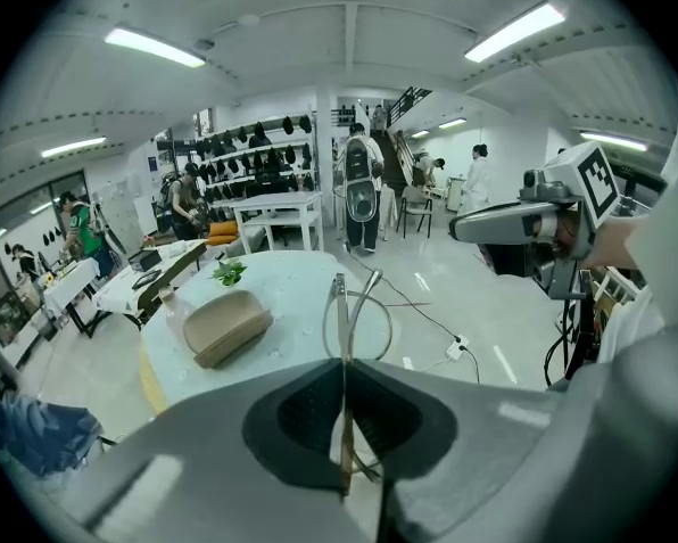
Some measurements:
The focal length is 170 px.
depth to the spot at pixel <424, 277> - 169.6 centimeters
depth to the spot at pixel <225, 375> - 23.5 centimeters
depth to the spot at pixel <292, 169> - 229.4 centimeters
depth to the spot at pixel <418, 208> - 247.5 centimeters
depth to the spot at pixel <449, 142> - 361.4 centimeters
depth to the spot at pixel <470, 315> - 120.2 centimeters
